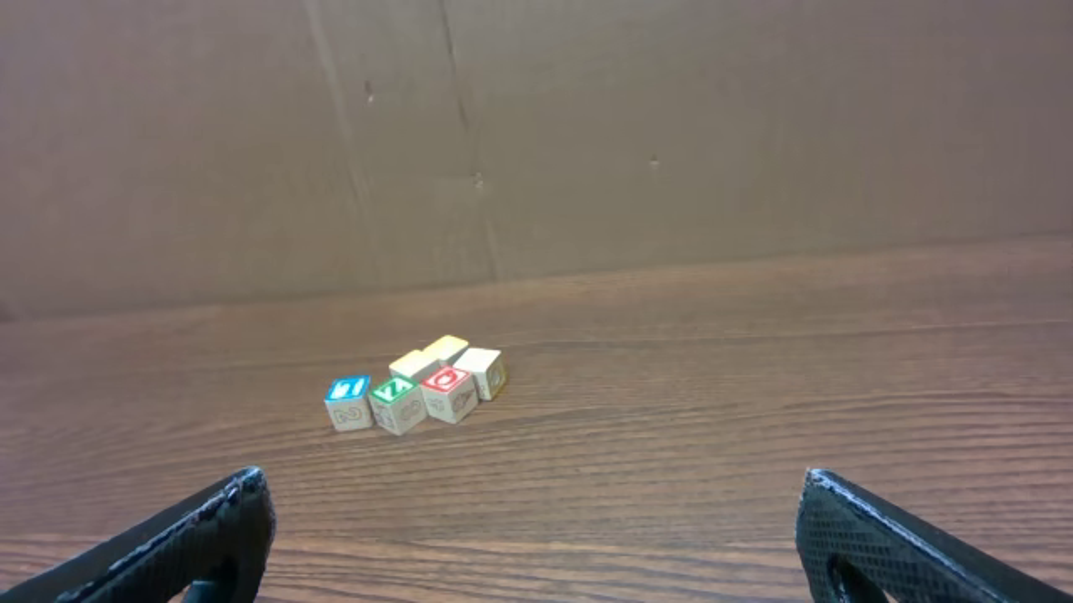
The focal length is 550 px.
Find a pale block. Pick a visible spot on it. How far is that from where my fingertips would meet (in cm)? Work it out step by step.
Where the fingertips would meet: pixel (530, 499), depth ≈ 9.5 cm
Pale block: pixel (448, 387), depth ≈ 41.0 cm
Ahead = object depth - fingertip depth = 41.0 - 9.5 = 31.5 cm
Right of the fingertips ≈ -6.3 cm
Down from the fingertips ≈ 3.2 cm
Straight-line distance = √(ahead² + right² + down²) = √(31.5² + (-6.3)² + 3.2²) = 32.3 cm
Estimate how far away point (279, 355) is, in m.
0.566
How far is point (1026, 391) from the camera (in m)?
0.352
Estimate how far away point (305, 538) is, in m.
0.336
